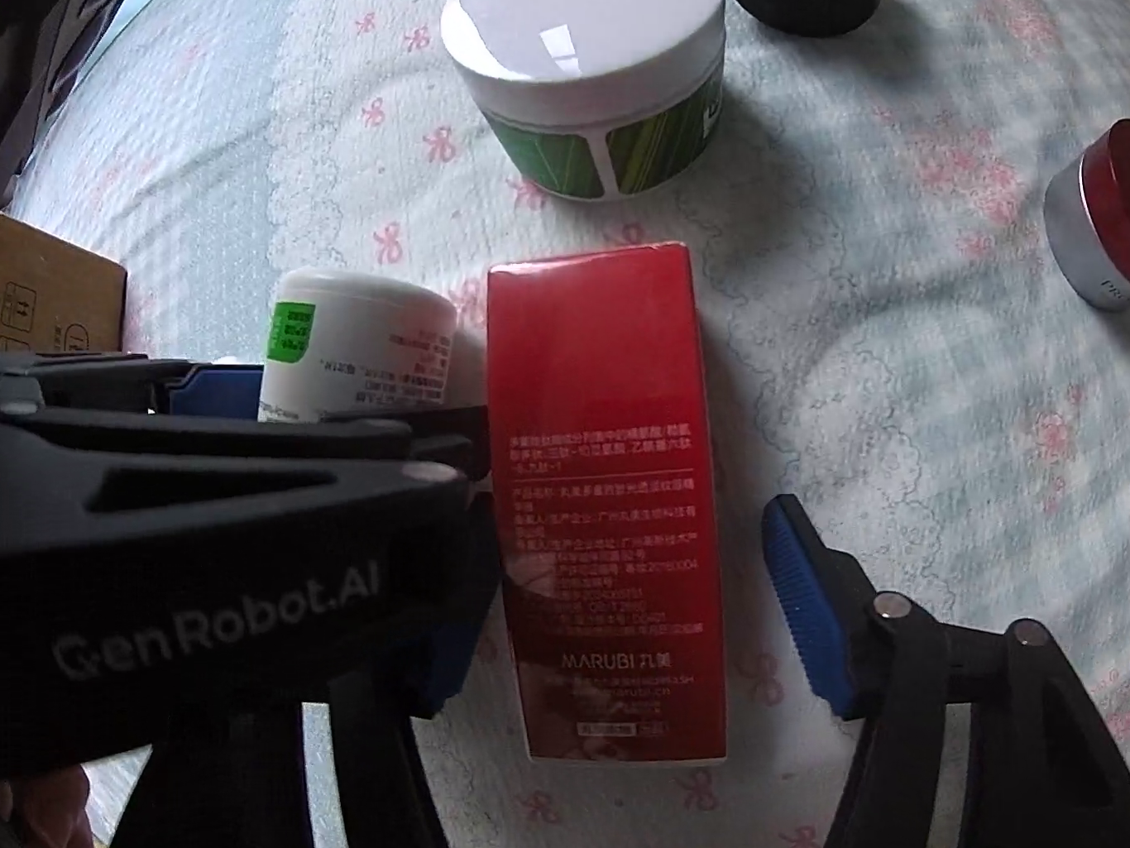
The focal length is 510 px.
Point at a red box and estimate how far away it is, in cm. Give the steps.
Pixel: (596, 374)
Endpoints: (497, 516), (712, 500)
Apparent span = sqrt((712 - 497)**2 + (516 - 500)**2) = 216 px
True span ~ 3.9 cm
Distance from the camera = focal length * true span / apparent span = 510 * 3.9 / 216 = 9.2 cm
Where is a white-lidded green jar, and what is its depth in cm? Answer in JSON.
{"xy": [582, 38], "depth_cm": 8.8}
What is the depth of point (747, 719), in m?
0.11
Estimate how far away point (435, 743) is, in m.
0.12
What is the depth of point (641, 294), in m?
0.09
